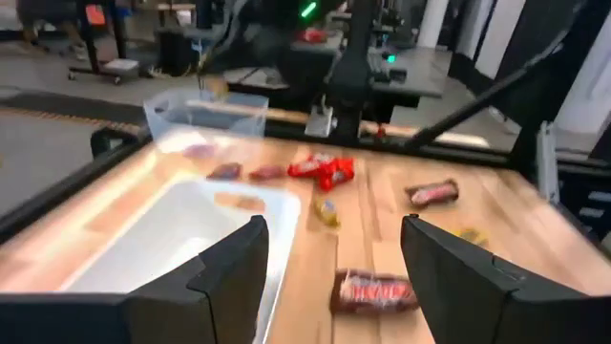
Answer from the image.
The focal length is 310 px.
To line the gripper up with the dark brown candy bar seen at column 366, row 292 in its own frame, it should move 4.4 centimetres to the right and 15.0 centimetres down.
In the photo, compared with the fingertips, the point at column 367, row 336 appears lower.
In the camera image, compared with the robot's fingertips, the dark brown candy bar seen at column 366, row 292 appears lower.
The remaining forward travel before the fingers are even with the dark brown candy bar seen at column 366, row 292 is 14.1 centimetres.
